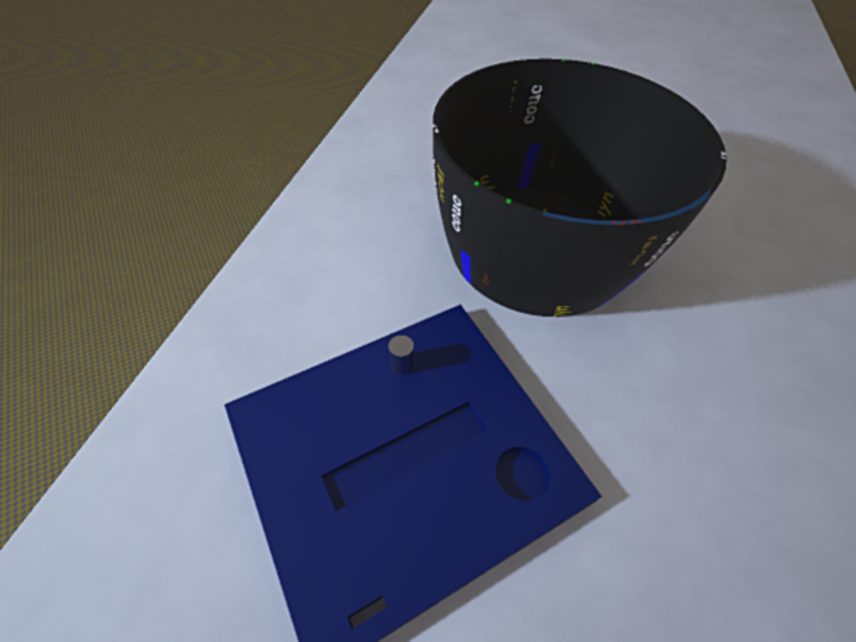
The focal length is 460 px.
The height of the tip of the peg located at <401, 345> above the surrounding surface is 22 mm.
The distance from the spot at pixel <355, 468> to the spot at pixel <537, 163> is 281 mm.
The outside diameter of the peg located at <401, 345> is 14 mm.
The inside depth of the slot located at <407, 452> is 4 mm.
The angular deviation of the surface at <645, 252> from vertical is 6 deg.
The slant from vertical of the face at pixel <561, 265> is 7 deg.
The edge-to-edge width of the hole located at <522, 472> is 28 mm.
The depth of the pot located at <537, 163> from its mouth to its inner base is 98 mm.
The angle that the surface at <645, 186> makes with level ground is 78 deg.
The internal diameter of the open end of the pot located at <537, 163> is 167 mm.
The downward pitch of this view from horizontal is 54 deg.
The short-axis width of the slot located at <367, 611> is 5 mm.
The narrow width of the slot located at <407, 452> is 20 mm.
